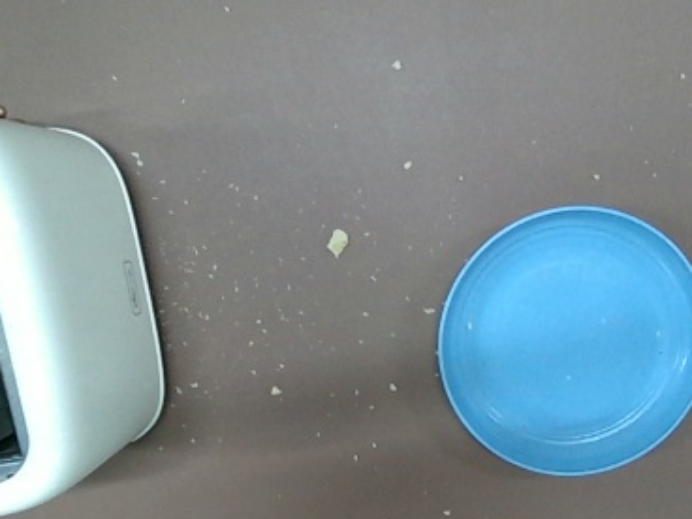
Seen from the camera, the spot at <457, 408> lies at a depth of fifty-two centimetres.
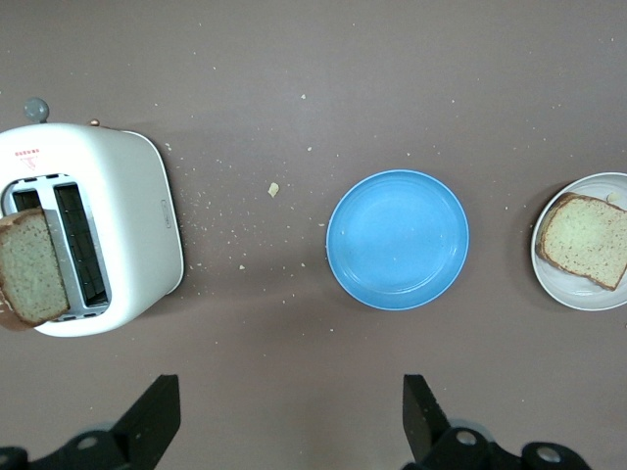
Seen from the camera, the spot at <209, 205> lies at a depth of fifty-four centimetres.
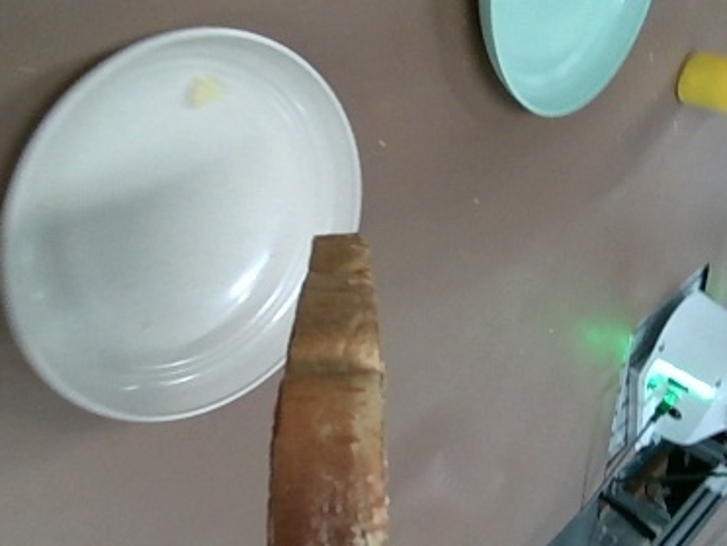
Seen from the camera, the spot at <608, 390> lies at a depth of ninety-three centimetres.
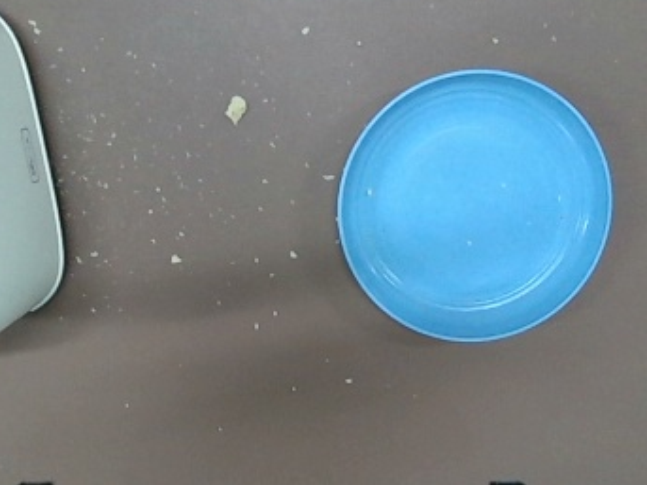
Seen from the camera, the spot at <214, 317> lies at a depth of fifty-seven centimetres.
